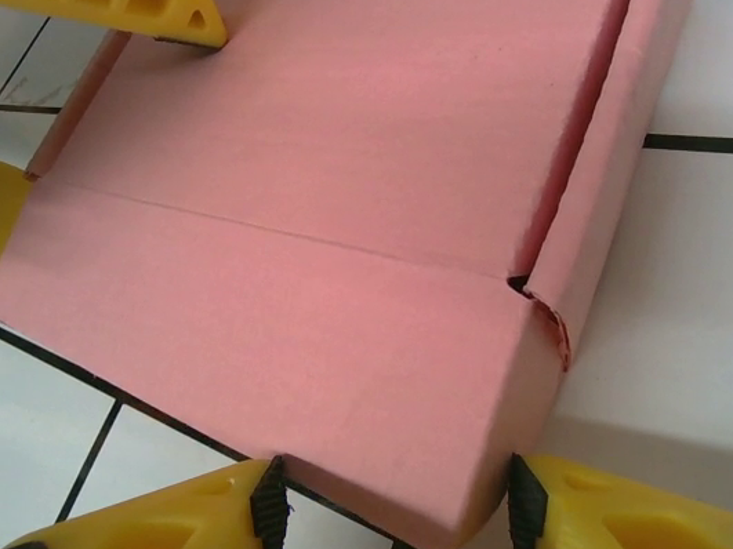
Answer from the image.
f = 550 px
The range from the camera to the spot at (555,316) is 9 centimetres.
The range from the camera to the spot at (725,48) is 12 centimetres.
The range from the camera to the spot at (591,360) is 11 centimetres.
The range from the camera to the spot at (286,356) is 10 centimetres.
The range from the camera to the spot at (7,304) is 15 centimetres.
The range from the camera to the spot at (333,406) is 9 centimetres.
